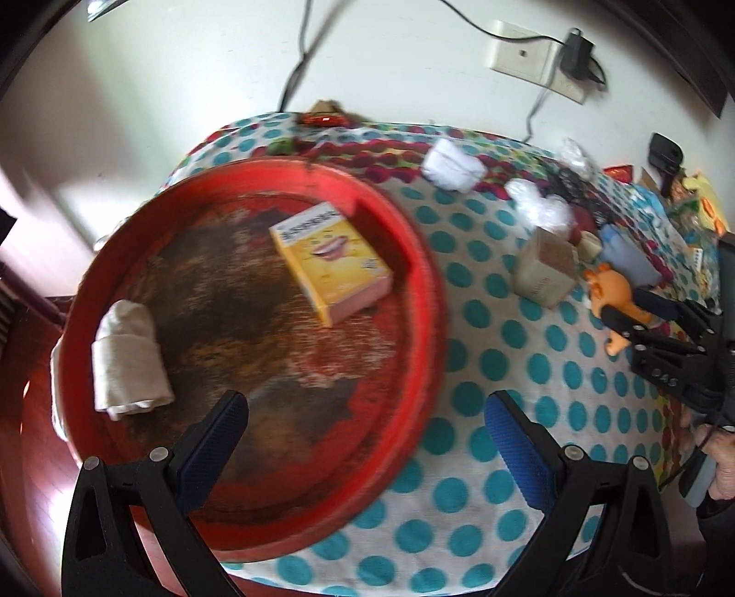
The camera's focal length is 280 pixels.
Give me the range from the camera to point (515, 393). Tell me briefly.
17.8 cm.

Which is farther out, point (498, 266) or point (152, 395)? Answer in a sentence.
Point (498, 266) is more distant.

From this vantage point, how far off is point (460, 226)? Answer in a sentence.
It's about 25.0 cm away.

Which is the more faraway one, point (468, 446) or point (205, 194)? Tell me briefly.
Looks like point (205, 194).

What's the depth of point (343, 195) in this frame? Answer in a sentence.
Point (343, 195) sits about 23.9 cm away.

